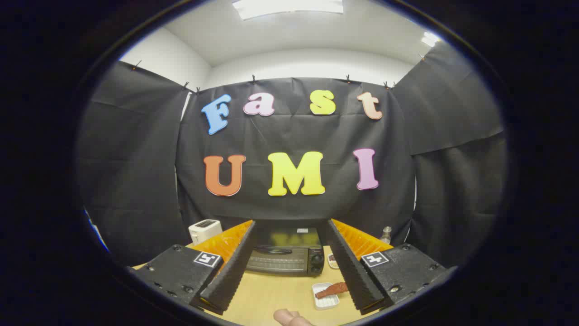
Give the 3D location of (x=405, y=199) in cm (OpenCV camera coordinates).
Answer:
(79.6, 27.7, 78.2)

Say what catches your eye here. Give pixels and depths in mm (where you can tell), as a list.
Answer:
- small white boxy appliance (205, 230): 577 mm
- light wooden desk (271, 294)
- small white rectangular tray (325, 301)
- metal lid (386, 234): 505 mm
- dark glass door (286, 252)

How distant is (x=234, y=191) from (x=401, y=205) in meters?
1.153

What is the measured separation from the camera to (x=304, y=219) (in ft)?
2.666

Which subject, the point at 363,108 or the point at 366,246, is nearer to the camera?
the point at 366,246

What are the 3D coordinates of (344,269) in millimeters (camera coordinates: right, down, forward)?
(37, 87, 74)

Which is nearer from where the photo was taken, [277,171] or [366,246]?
[366,246]

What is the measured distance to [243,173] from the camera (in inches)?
34.84

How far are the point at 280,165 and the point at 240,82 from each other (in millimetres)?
948

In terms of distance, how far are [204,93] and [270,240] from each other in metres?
1.441

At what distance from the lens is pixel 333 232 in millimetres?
118

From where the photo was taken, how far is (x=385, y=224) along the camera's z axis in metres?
0.771

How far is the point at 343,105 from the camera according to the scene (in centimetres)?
95.7

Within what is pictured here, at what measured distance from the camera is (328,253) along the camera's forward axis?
2.053 feet

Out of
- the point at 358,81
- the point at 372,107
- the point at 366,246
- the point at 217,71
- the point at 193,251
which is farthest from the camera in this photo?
the point at 217,71

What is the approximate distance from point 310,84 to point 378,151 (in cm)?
78.2

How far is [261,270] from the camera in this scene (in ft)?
1.395

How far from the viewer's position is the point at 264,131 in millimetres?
937
